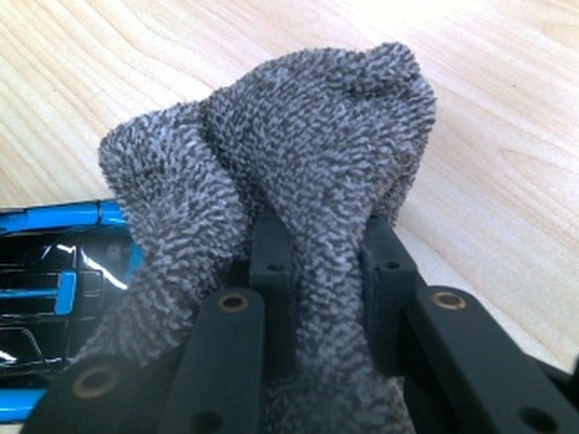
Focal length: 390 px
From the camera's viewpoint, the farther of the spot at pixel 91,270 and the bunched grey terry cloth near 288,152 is the spot at pixel 91,270.
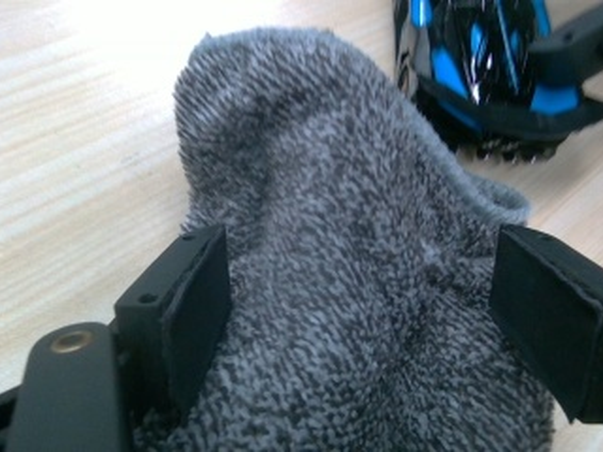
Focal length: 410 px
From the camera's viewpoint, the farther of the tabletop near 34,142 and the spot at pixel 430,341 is the tabletop near 34,142.
